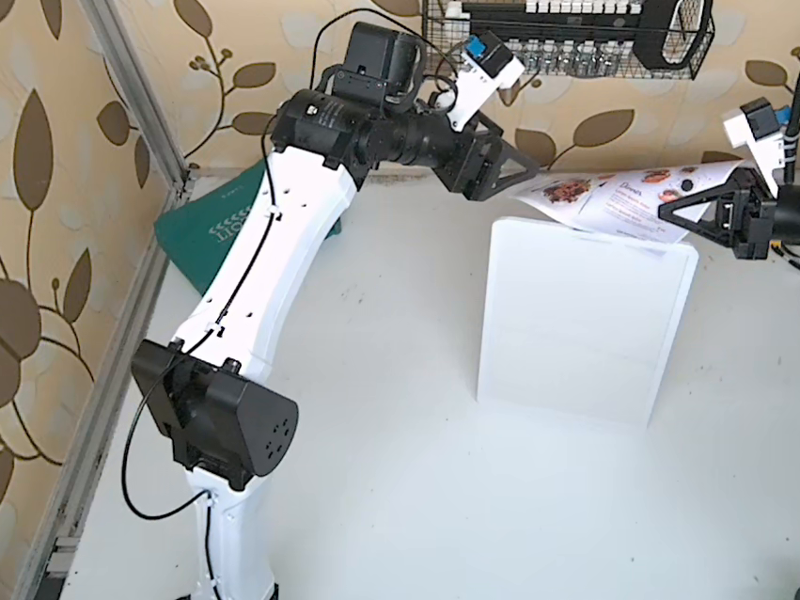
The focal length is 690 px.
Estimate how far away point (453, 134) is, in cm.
67.2
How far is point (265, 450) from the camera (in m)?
0.54
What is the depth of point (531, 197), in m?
0.78
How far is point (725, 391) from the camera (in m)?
0.98
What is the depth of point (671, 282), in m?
0.77
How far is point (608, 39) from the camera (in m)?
0.87
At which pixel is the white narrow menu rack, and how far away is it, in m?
(547, 294), 0.781 m
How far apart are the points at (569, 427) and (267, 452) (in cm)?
49.1
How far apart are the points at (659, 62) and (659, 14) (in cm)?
7.1
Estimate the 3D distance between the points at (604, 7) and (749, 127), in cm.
27.3
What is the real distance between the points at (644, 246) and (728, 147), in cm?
14.0
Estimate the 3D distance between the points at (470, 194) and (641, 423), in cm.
42.7
